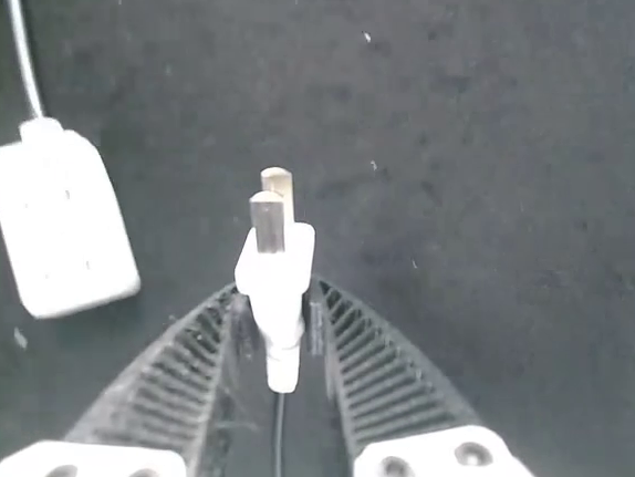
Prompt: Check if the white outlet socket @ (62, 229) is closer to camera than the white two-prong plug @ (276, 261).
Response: No.

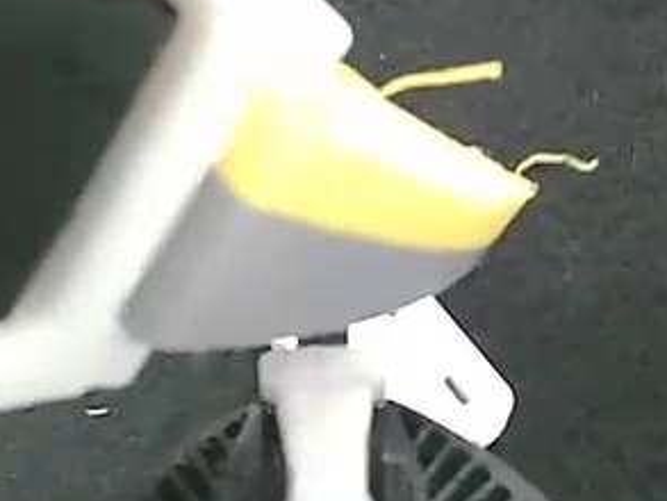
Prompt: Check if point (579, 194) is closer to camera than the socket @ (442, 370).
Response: No.

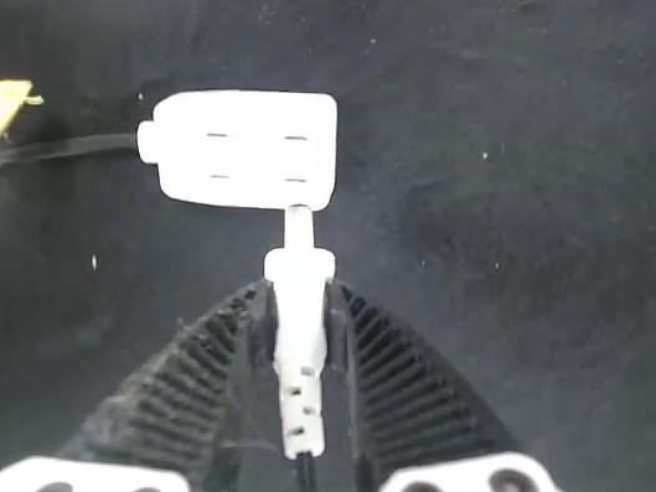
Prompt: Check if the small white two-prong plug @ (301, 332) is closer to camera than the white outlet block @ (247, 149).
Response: Yes.

